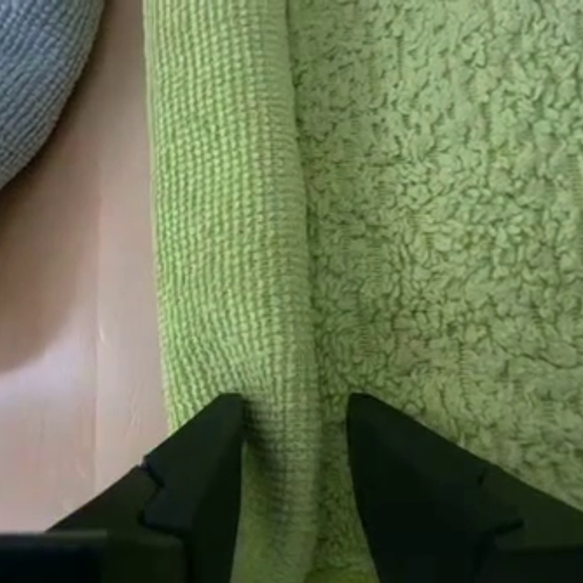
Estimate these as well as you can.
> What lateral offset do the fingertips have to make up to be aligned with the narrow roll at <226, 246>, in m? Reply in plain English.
I need to move sideways to line up with the narrow roll at <226, 246>, and the move is 0.014 metres left.
